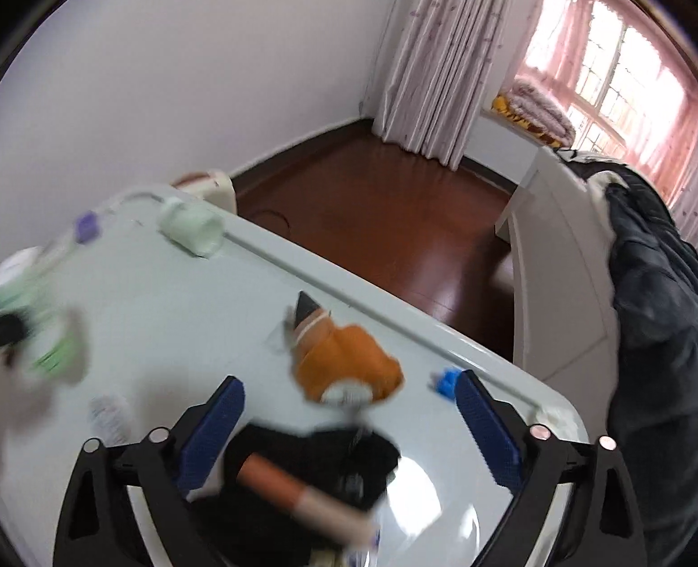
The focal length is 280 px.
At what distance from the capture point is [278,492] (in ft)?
0.36

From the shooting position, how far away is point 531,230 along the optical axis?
734 mm

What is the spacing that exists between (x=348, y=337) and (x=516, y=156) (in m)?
1.80

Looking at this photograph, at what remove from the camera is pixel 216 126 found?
2.053ft

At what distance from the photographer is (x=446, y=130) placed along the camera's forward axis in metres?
1.36

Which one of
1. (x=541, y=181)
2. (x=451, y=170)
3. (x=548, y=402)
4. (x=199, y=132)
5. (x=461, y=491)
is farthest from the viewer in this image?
(x=451, y=170)

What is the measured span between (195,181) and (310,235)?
43.1 centimetres

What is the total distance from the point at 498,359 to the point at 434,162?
64.27 inches

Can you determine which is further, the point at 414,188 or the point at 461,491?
the point at 414,188

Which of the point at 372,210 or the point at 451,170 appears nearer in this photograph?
the point at 372,210

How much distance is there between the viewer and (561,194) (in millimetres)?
567

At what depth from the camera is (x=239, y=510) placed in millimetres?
104

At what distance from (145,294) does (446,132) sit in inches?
65.18

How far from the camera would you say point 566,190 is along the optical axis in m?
0.54

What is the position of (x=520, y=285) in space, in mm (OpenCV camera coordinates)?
(486, -3, 675)

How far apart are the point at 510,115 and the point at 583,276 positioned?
1.36 meters

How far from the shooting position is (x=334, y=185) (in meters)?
1.11

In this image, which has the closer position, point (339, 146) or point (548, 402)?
point (548, 402)

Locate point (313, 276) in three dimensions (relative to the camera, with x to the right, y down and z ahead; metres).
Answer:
(-0.030, -0.006, 0.231)

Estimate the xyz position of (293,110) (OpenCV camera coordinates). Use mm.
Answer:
(-216, -683, 915)

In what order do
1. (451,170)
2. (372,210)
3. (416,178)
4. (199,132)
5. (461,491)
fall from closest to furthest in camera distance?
1. (461,491)
2. (199,132)
3. (372,210)
4. (416,178)
5. (451,170)

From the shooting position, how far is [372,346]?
165 mm

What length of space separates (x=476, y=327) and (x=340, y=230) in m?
0.54
